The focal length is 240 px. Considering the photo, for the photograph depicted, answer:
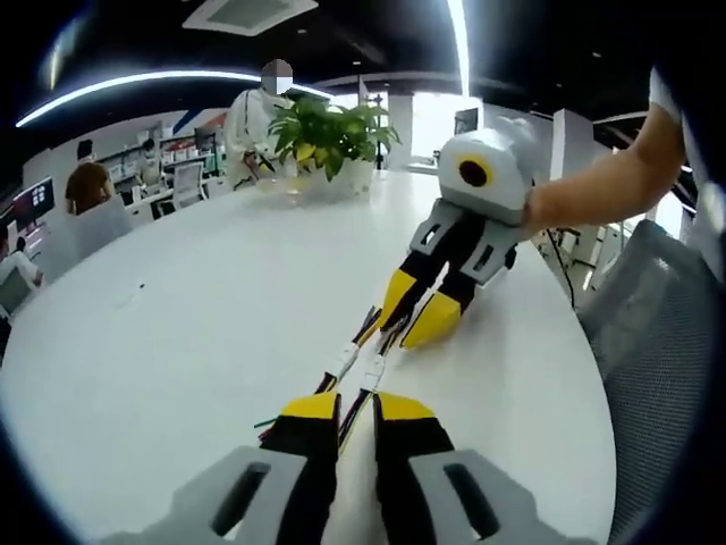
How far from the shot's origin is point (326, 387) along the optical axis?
5.87 inches

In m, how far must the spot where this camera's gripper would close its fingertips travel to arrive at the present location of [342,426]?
0.039

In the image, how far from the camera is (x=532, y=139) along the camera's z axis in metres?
0.123

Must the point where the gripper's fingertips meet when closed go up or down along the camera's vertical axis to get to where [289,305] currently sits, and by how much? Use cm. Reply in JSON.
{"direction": "up", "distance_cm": 2.6}

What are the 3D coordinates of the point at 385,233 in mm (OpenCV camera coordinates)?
(43, -88, 424)

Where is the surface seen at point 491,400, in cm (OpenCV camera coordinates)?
(9.5, 8.5, 14.0)

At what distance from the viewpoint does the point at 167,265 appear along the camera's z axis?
320 millimetres

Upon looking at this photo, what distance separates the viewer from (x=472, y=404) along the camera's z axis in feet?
0.458

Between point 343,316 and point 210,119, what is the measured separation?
6.189 meters

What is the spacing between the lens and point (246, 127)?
107.6 centimetres

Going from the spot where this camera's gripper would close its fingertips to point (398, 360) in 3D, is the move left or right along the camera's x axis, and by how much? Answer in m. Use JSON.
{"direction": "right", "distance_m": 0.032}

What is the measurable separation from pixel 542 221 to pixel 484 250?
91mm

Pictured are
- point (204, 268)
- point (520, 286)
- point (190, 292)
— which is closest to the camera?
point (190, 292)

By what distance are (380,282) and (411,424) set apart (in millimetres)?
210

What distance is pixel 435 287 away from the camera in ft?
0.882

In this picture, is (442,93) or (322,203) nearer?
(322,203)

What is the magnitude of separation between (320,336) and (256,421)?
92mm

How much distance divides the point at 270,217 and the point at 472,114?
9.132 ft

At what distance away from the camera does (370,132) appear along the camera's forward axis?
0.579 metres

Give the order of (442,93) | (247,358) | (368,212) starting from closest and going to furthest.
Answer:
(247,358) < (368,212) < (442,93)

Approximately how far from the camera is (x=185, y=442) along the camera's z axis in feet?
0.327

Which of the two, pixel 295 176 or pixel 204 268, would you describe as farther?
pixel 295 176

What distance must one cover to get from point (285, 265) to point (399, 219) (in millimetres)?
291

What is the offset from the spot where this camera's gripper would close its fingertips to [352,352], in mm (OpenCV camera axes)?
(-4, 2, 49)

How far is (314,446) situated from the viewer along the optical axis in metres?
0.062

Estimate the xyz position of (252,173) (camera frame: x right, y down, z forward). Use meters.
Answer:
(-0.623, -0.625, 1.171)

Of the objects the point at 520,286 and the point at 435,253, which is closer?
the point at 435,253
